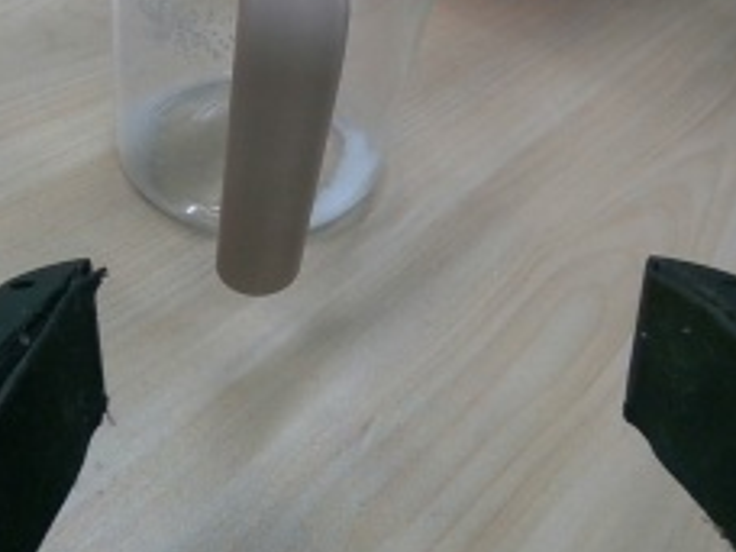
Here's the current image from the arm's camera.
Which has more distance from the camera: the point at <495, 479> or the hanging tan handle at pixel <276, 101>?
the point at <495, 479>

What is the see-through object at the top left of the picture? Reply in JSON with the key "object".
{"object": "clear pitcher"}

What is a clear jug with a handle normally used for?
Holding and pouring liquids

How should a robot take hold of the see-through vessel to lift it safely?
Gently, by its handle

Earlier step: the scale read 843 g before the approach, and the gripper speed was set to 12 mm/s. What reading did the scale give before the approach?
The scale read 843 g before the approach.

